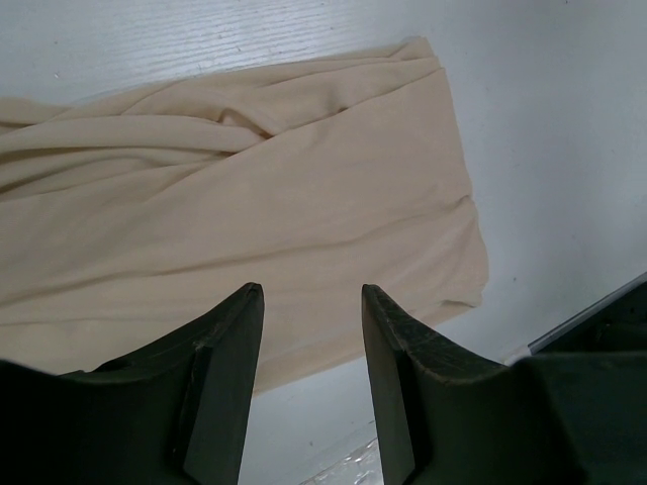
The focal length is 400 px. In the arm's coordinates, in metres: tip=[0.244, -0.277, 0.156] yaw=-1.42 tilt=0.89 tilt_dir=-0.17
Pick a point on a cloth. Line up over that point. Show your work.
Cloth: at (310, 179)
Spot straight below the gripper: (246, 259)
Gap right in the image ~ 0.048 m
Gap up in the image ~ 0.057 m
Image right, in the arm's axes = (cos(yaw), sin(yaw)) = (cos(-1.42), sin(-1.42)) = (0.150, -0.989)
Image up, in the arm's axes = (-sin(yaw), cos(yaw)) = (0.989, 0.150)
Move = gap right * image right + gap up * image up = 0.048 * (0.150, -0.989) + 0.057 * (0.989, 0.150) = (0.064, -0.039) m
New position = tip + move = (0.244, -0.277) + (0.064, -0.039) = (0.308, -0.316) m
Length of the move = sqrt(0.064**2 + (-0.039)**2) = 0.075 m
Already lined up (within 0.02 m)? 0.075 >= 0.02, so no
